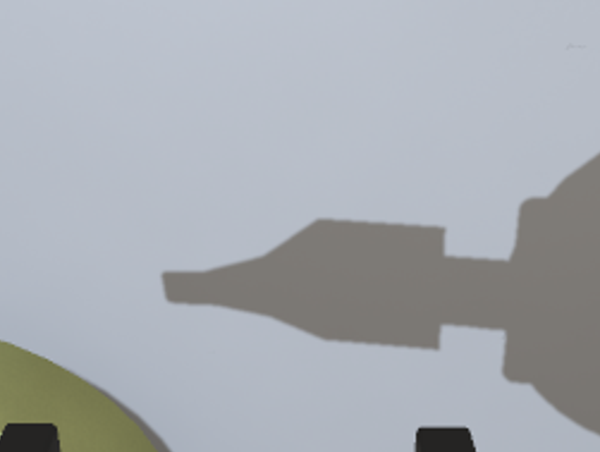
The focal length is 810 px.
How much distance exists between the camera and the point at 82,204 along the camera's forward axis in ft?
0.560

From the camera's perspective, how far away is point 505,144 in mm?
150

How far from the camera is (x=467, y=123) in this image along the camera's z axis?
0.148 m

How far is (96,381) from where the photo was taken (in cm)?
20.2

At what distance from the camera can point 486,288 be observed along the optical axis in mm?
169

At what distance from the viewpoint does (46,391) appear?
194 millimetres

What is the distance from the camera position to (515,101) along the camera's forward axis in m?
0.145

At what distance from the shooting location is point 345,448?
0.203 metres

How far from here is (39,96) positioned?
15.7 cm
